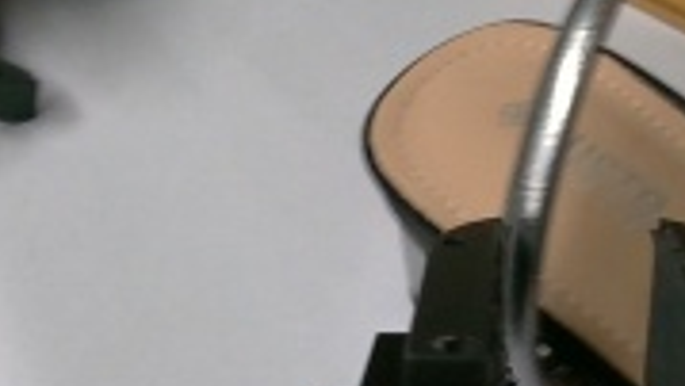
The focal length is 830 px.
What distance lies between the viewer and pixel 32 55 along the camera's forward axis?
1.116 feet

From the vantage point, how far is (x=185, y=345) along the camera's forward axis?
0.214 meters

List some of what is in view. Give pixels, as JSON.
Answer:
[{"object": "silver ankle strap", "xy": [549, 150]}]

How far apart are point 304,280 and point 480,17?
0.102 m

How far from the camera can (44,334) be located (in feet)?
0.777

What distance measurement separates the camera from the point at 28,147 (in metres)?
0.299

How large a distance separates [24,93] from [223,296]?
0.117m

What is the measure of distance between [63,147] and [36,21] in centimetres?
8.9

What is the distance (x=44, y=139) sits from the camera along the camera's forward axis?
11.77 inches

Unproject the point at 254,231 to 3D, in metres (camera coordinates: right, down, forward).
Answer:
(-0.022, 0.011, 0.231)

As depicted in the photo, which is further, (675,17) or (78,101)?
(78,101)

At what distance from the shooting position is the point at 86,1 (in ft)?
1.162

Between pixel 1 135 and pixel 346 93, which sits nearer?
pixel 346 93

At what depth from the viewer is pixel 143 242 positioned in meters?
0.246

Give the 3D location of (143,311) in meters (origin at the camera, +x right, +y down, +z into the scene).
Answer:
(-0.050, 0.031, 0.228)

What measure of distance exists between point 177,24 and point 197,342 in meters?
0.143

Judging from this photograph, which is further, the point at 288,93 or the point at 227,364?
the point at 288,93

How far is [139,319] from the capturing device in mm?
227
